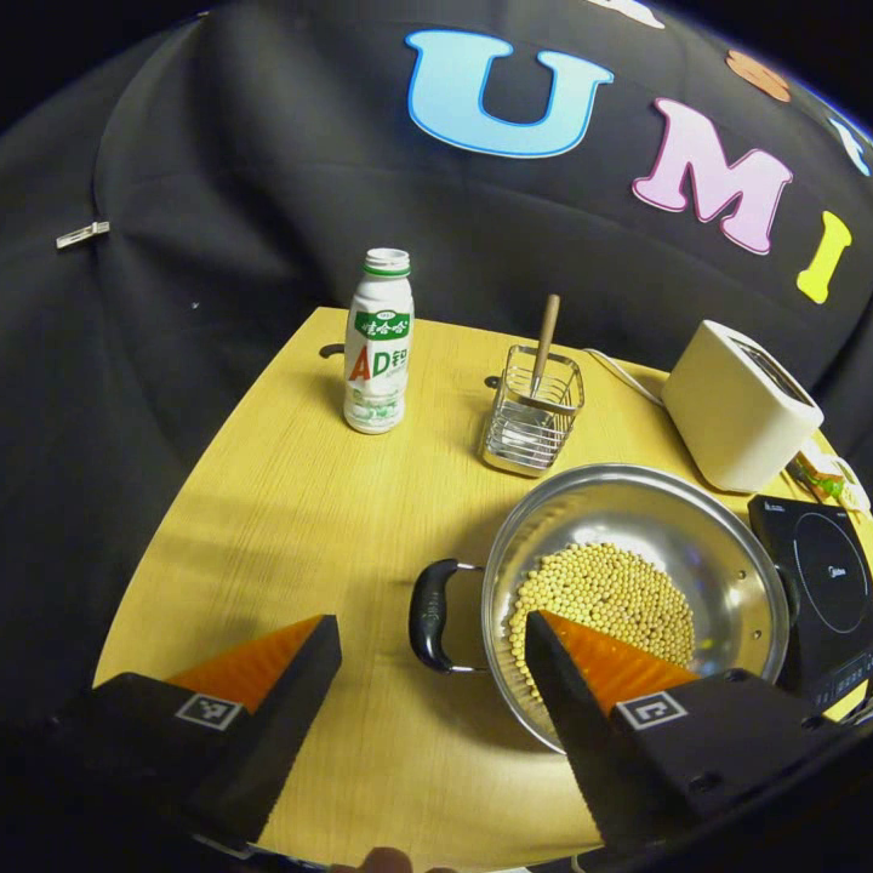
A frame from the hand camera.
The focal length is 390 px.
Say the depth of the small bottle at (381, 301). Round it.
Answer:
30 centimetres or so.
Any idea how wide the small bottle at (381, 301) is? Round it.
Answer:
The small bottle at (381, 301): about 6 centimetres.
